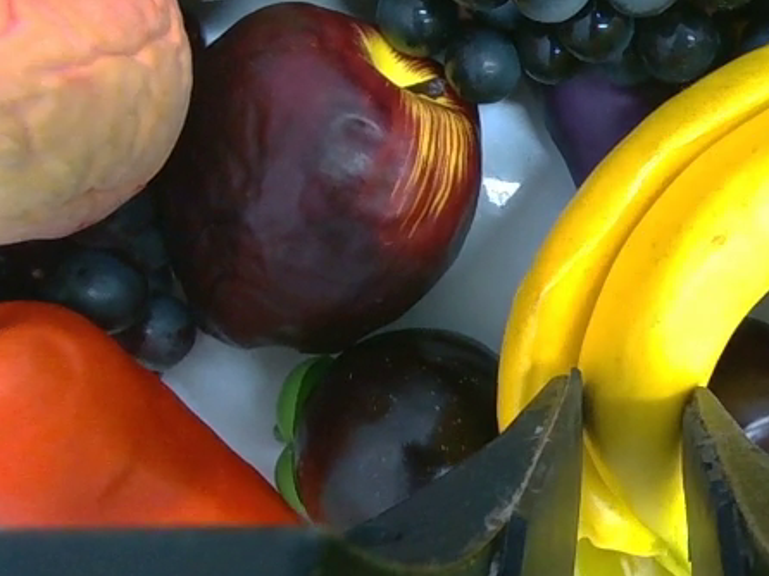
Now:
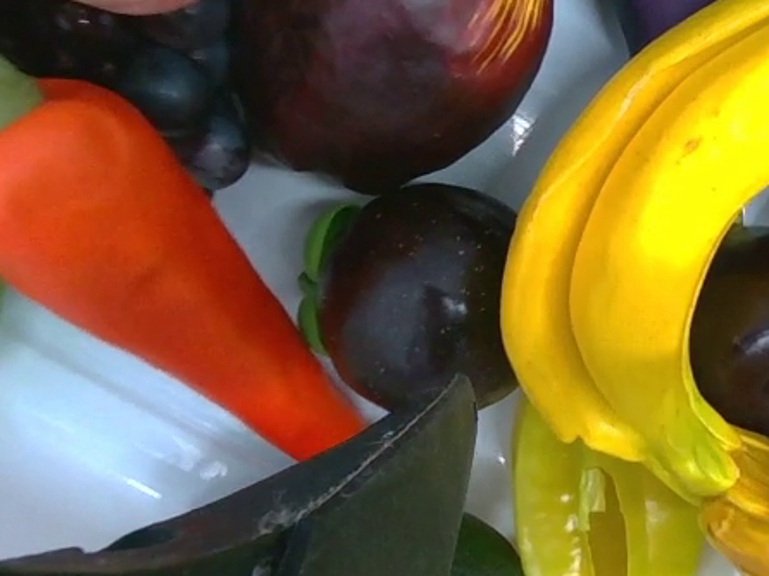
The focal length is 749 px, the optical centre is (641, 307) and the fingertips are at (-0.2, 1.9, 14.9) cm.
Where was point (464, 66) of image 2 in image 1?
[395, 232]
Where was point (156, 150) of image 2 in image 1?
[108, 354]
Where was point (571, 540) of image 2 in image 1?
out of view
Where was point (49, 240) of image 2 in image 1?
[14, 469]
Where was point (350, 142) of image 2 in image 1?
[295, 320]
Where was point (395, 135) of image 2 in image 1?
[337, 310]
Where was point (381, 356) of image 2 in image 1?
[366, 519]
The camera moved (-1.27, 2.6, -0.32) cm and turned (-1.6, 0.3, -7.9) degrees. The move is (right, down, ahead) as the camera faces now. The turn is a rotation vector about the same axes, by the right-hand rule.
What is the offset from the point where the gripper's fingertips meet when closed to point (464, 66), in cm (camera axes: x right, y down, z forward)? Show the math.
In image 1: (395, 232)
Lens distortion: small
Without the rotation = (395, 232) rotated by (1.6, -0.3, 7.9) degrees = (404, 177)
Disparity in y = 177 - 66 = 111 px
Pixels from centre = 177 - 307 = -130 px
Depth = (focal length × move down - pixels from centre × move ahead) / disparity = (749 × 2.6 - (-130) × (-0.32)) / 111 = (1947.4 - 41.6) / 111 = 1905.8 / 111 = 17.2 cm
Right of the camera = (x - centre x) × depth / focal length = (464 - 641) × 17.2 / 749 = -4.1 cm
Down from the camera = (y - centre y) × depth / focal length = (66 - 307) × 17.2 / 749 = -5.5 cm
From the fingertips = (right, down, depth) - fingertips = (-4.1, -5.5, 17.2) - (-0.2, 1.9, 14.9) = (-3.9, -7.4, 2.3) cm
Between the fingers? no
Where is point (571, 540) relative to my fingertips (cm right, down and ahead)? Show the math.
In image 1: out of view, so can't triangulate
Estimated depth ≈ 21.4 cm
Right of the camera = (x - centre x) × depth / focal length = (571 - 641) × 21.4 / 749 = -2.0 cm
Down from the camera = (y - centre y) × depth / focal length = (540 - 307) × 21.4 / 749 = 6.7 cm
From the fingertips = (right, down, depth) - fingertips = (-2.0, 6.7, 21.4) - (-0.2, 1.9, 14.9) = (-1.8, 4.8, 6.5) cm
Between the fingers? no
